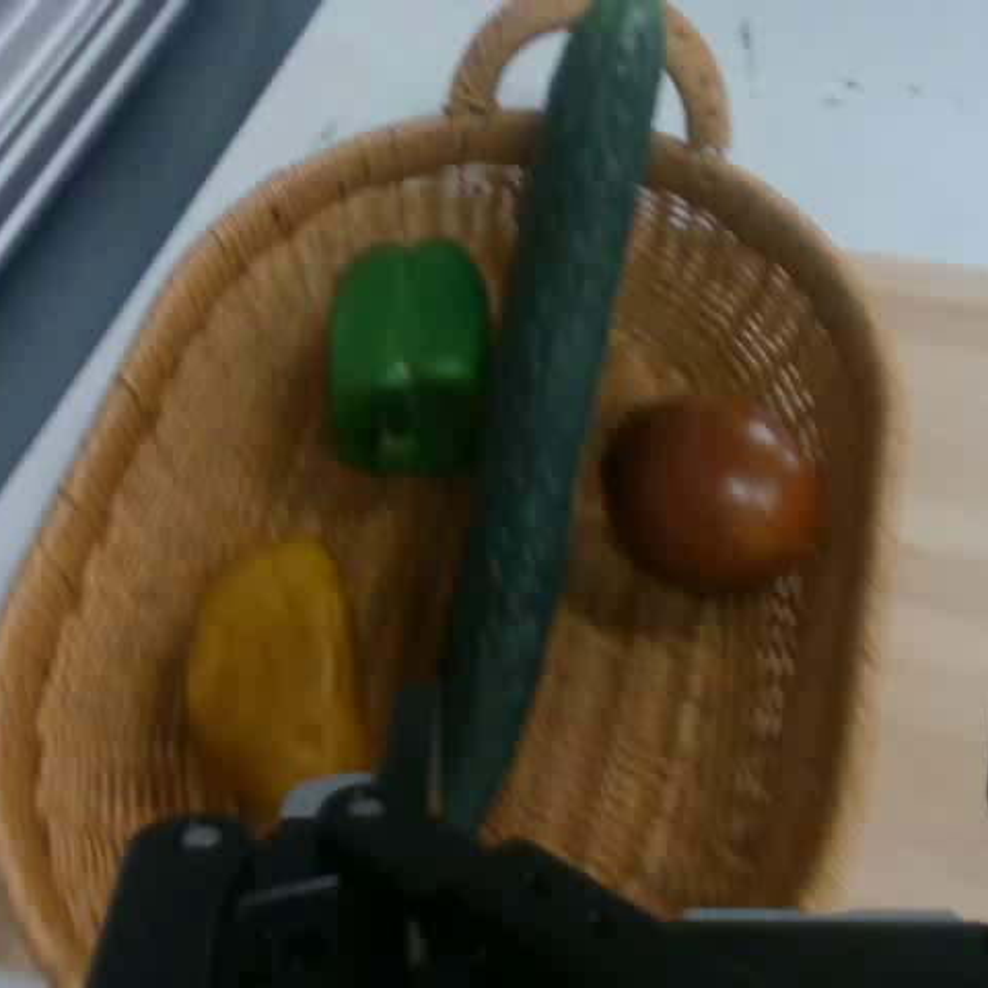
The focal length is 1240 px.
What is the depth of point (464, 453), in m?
0.464
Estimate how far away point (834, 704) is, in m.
0.375
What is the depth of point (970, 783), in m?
0.427
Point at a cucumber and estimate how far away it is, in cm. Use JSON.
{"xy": [542, 412], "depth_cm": 40.8}
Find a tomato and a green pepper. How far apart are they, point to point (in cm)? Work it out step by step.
Tomato: pixel (715, 490), depth ~ 40.8 cm
Green pepper: pixel (406, 350), depth ~ 43.4 cm
Difference in the image plane ~ 11.4 cm
Depth difference = 43.4 - 40.8 = 2.6 cm
Straight-line distance = sqrt(difference in the image plane**2 + depth difference**2) = sqrt(11.4**2 + 2.6**2) = 11.7 cm
